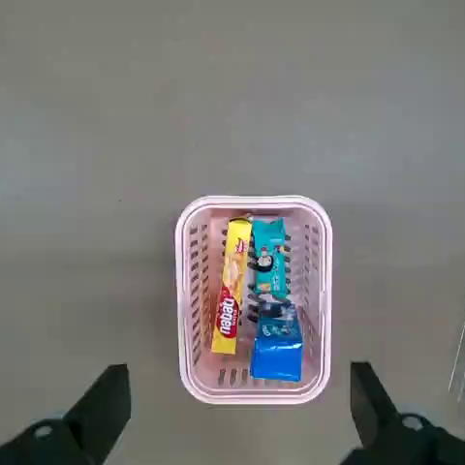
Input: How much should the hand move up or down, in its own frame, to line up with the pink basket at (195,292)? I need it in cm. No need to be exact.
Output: Go 7 centimeters down.
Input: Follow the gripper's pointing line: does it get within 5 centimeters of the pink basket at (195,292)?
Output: No
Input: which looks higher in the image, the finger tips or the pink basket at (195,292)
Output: The pink basket at (195,292) is higher in the image.
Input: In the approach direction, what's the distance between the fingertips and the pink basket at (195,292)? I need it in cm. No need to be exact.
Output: It's 37 centimeters.
